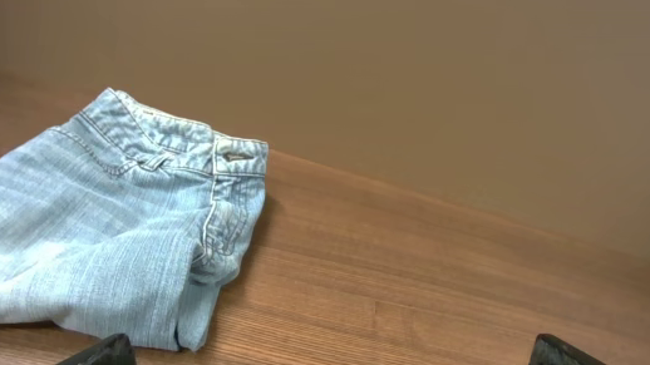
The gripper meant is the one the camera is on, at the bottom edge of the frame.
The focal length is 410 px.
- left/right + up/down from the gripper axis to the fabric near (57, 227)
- left by 21.6 cm, down by 7.7 cm
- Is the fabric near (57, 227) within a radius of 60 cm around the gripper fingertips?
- yes
